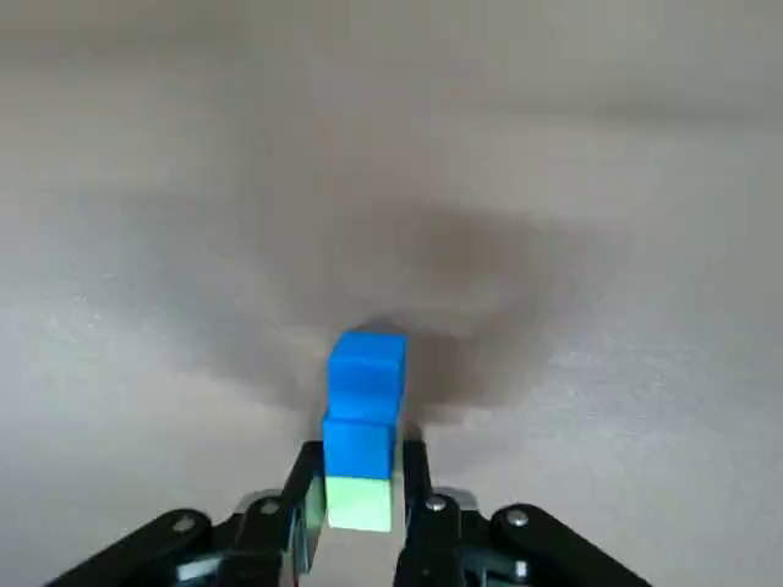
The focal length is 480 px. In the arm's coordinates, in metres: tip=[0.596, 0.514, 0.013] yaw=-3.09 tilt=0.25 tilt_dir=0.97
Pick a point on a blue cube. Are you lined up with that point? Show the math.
Blue cube: pixel (365, 391)
Going straight down, the gripper lands at: (367, 461)
Offset right in the image: about 0.004 m
Offset up in the image: about 0.036 m
Image right, in the arm's axes = (cos(yaw), sin(yaw)) = (cos(-3.09), sin(-3.09)) = (-0.999, -0.052)
Image up, in the arm's axes = (-sin(yaw), cos(yaw)) = (0.052, -0.999)
Move = offset right * image right + offset up * image up = 0.004 * (-0.999, -0.052) + 0.036 * (0.052, -0.999) = (-0.002, -0.036) m
Goal = tip + move = (0.596, 0.514) + (-0.002, -0.036) = (0.594, 0.478) m
Distance to move = sqrt((-0.002)^2 + (-0.036)^2) = 0.036 m
Lined up (within 0.02 m)? 0.036 >= 0.02, so no
